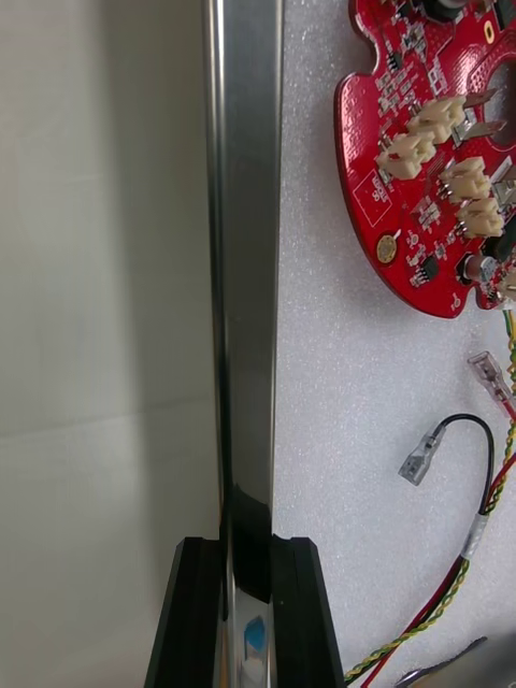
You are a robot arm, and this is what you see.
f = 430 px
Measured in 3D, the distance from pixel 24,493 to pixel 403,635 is 0.228 m.
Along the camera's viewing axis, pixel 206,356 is 0.126 m out.
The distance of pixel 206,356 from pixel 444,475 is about 0.137 m.
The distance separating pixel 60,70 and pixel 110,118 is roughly 0.013 m.
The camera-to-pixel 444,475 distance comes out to 0.196 m.
